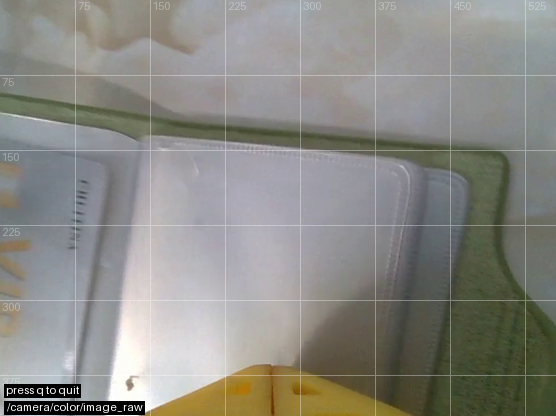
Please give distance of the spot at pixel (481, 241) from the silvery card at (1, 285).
11.5 cm
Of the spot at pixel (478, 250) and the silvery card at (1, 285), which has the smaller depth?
the spot at pixel (478, 250)
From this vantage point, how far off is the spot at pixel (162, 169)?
10.5 cm
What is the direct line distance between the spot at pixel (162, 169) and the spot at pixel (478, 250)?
7.1 cm
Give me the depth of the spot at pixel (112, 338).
10.9 cm
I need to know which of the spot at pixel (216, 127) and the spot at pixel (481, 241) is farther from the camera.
the spot at pixel (216, 127)
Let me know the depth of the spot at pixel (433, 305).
8.9 cm
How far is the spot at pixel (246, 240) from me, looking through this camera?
9.9 cm
